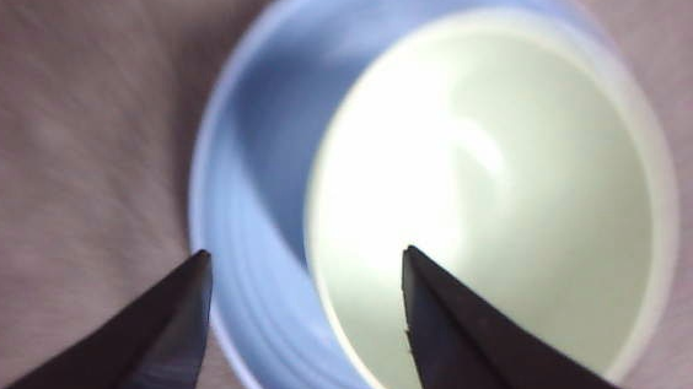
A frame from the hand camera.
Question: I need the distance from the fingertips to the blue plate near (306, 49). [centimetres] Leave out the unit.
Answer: 11.9

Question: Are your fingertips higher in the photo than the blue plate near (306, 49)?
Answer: no

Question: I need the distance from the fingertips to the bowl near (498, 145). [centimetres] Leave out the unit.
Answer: 15.2

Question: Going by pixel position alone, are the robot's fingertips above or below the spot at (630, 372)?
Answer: above

